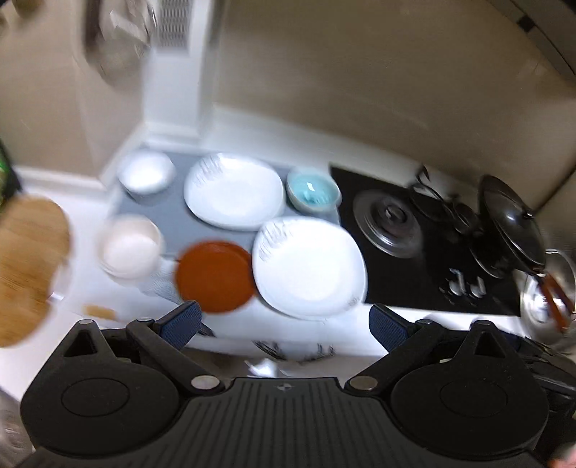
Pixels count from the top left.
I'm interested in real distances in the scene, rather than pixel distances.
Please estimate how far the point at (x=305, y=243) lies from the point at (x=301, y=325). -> 17.4 centimetres.
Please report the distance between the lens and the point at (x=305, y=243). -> 55.9 centimetres.
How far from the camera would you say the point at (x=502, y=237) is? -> 56.7 centimetres.
